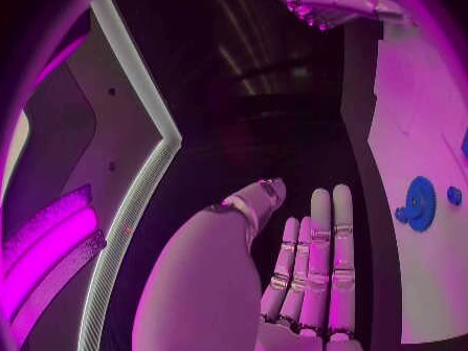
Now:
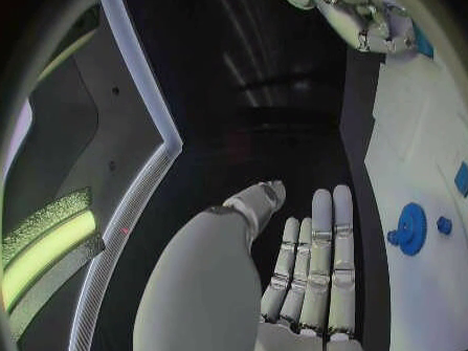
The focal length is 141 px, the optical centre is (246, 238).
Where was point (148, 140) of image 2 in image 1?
[146, 138]
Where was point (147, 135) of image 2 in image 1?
[145, 133]
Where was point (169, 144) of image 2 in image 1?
[168, 140]
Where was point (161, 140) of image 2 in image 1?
[160, 137]
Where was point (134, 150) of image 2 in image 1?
[133, 149]
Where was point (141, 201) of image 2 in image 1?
[143, 200]
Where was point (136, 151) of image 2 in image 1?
[135, 150]
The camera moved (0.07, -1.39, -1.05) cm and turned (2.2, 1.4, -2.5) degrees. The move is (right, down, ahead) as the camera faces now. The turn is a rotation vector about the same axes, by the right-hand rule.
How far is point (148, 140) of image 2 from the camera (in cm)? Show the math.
Same point in image 1: (146, 138)
Lens distortion: too large to triangulate
Depth ~ 120.5 cm
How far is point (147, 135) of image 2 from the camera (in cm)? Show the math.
Same point in image 1: (145, 133)
Lens distortion: too large to triangulate
Depth ~ 118.2 cm
